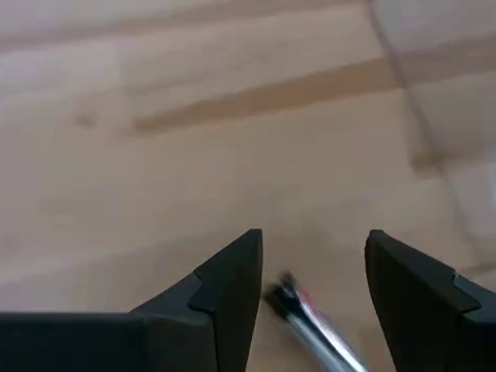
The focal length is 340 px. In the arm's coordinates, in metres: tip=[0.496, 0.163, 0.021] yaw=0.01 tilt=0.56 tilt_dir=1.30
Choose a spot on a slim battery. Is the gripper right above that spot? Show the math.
Slim battery: at (306, 316)
Where the gripper would land: (300, 248)
Error right in the picture ≈ 0.002 m
Error up in the picture ≈ -0.027 m
Picture right, in the arm's axes = (cos(yaw), sin(yaw)) = (cos(0.01), sin(0.01)) = (1.000, 0.010)
Picture up, in the arm's axes = (-sin(yaw), cos(yaw)) = (-0.010, 1.000)
Move = error right * picture right + error up * picture up = 0.002 * (1.000, 0.010) + (-0.027) * (-0.010, 1.000) = (0.002, -0.027) m
Target = tip + move = (0.496, 0.163) + (0.002, -0.027) = (0.498, 0.136) m
Length of the move = sqrt(0.002^2 + (-0.027)^2) = 0.027 m
Lined up (within 0.02 m)? 0.027 >= 0.02, so no
